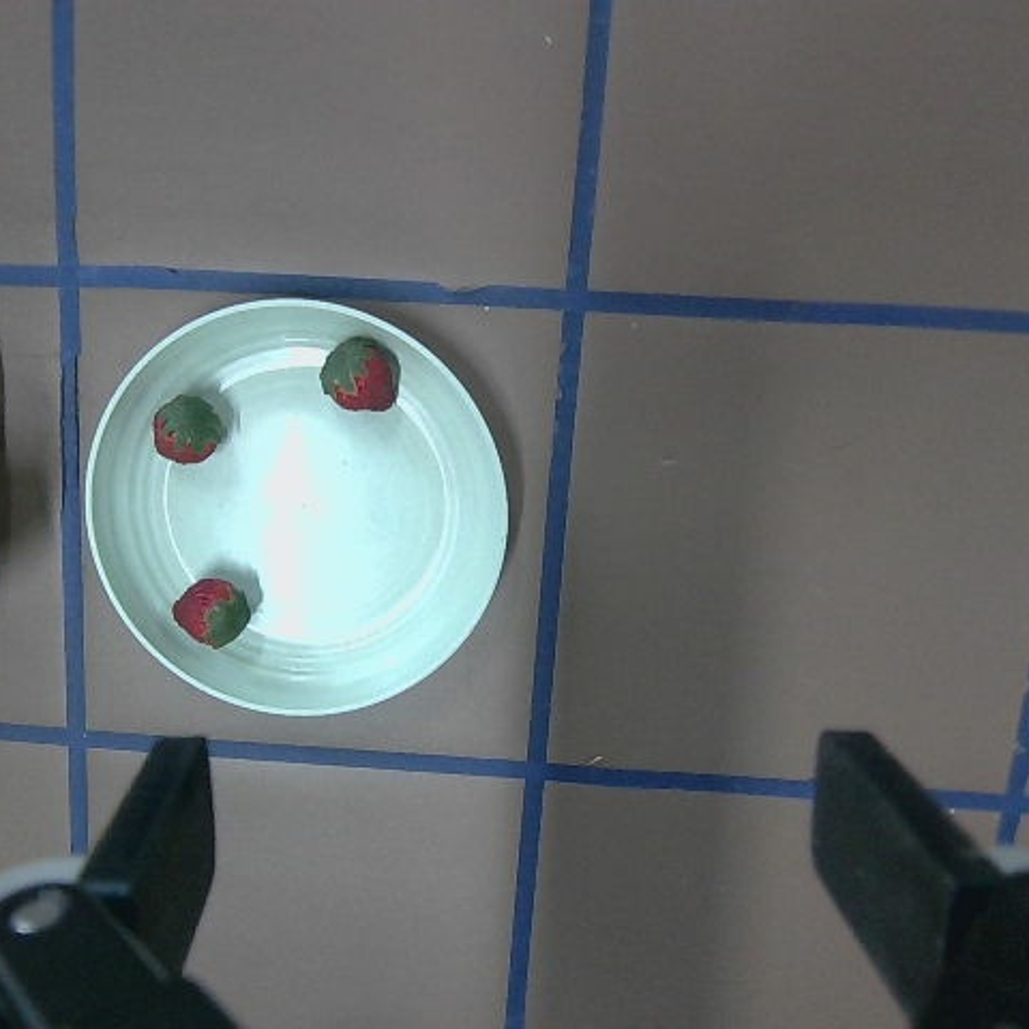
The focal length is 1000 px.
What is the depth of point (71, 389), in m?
0.489
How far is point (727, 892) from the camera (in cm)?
52.8
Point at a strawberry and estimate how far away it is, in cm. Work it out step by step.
Position in the image: (359, 376)
Endpoints: (320, 374), (399, 374)
Apparent size = 399 - 320 = 79 px
Physical size ≈ 3.6 cm
Depth = focal length × physical size / apparent size = 1000 × 3.6 / 79 = 45.6 cm
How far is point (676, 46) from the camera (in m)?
0.438
